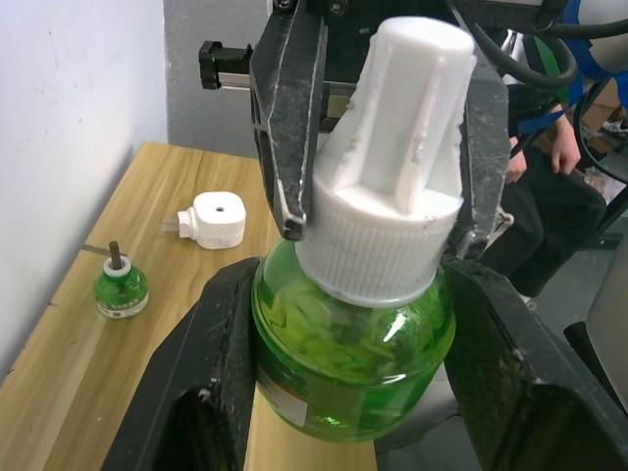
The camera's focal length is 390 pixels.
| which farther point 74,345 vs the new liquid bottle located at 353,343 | Point 74,345 |
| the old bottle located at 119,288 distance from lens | 32.4 centimetres |
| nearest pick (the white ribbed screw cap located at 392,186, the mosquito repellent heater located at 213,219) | The white ribbed screw cap |
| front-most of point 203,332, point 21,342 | Point 203,332 |
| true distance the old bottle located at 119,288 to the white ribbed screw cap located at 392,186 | 32.2 centimetres |
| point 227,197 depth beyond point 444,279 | 34.8 centimetres |
